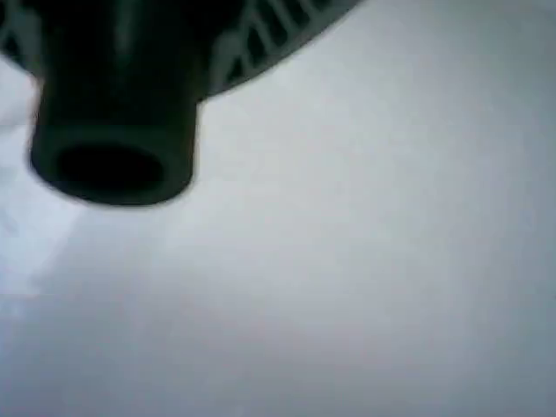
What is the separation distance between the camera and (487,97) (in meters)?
0.160

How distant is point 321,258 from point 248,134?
0.070m

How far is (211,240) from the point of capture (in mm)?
191

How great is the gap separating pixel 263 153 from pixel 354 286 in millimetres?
82

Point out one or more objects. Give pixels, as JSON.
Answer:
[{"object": "black sleeve", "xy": [113, 140]}]

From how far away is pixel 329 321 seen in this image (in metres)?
0.210

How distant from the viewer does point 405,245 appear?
190mm

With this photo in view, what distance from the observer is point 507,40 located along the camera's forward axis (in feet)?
0.494

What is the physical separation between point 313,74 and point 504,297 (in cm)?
14.5

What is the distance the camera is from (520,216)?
0.596ft

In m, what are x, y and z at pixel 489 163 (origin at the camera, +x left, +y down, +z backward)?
(-0.090, -0.019, -0.171)

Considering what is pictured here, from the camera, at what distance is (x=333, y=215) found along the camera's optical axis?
7.24 inches

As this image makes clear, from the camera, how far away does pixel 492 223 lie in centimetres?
18.4

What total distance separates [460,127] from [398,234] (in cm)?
5.4

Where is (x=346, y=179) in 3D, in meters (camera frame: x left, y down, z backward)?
(-0.030, -0.013, -0.176)
